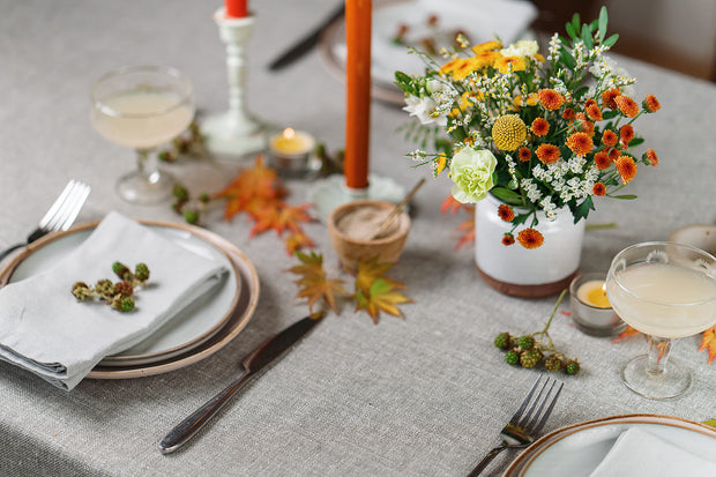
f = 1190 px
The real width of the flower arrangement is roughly two hundred twenty-seven millimetres.
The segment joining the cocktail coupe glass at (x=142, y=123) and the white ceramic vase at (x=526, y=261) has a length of four hundred twenty-two millimetres.
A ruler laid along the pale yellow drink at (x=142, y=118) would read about one hundred six millimetres.
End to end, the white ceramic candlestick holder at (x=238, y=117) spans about one hundred sixty-one millimetres.
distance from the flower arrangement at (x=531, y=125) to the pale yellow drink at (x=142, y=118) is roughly four hundred thirteen millimetres
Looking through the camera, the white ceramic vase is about one thousand one hundred twenty-six millimetres away.
